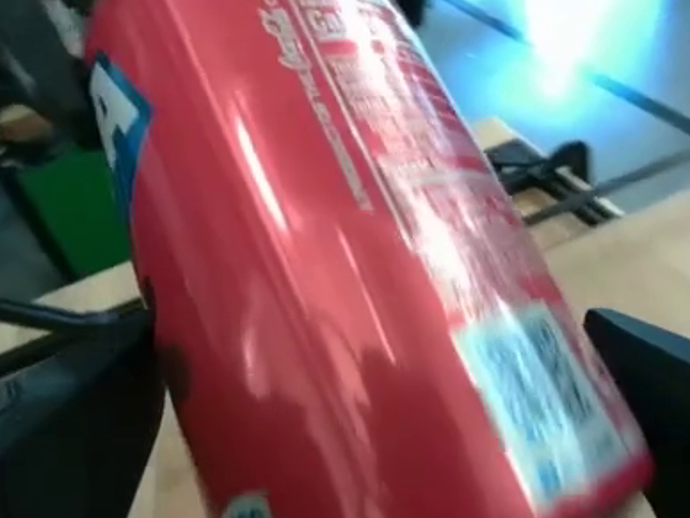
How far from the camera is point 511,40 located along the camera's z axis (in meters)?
2.989

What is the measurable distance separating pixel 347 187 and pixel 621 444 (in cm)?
4.5

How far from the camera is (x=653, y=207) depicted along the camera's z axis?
396 millimetres

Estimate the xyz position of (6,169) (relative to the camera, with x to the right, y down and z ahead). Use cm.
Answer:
(-96.1, -25.2, 161.8)

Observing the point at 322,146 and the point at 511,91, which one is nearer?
the point at 322,146

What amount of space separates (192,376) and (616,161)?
2.205 m

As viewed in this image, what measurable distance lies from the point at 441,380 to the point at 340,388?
0.038 feet

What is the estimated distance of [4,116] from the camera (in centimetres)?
154.6

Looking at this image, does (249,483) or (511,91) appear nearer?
(249,483)

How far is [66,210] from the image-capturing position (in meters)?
1.591

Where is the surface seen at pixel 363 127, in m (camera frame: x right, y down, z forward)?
(0.002, -0.018, 0.078)

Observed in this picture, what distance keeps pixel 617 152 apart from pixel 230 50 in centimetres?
223.6

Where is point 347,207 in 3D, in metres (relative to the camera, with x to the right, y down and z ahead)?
(0.000, -0.006, 0.073)

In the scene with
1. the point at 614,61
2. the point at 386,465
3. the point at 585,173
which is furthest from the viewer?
the point at 614,61

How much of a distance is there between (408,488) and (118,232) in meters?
1.724

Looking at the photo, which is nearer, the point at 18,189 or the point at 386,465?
the point at 386,465

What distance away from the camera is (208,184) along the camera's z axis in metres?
0.078

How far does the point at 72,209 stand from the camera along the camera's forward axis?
159.3cm

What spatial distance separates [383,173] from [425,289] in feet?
0.055

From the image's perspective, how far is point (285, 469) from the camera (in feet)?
0.225

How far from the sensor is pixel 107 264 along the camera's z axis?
5.575 feet

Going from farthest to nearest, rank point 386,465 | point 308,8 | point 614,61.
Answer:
point 614,61 > point 308,8 > point 386,465

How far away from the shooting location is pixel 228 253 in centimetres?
7.5
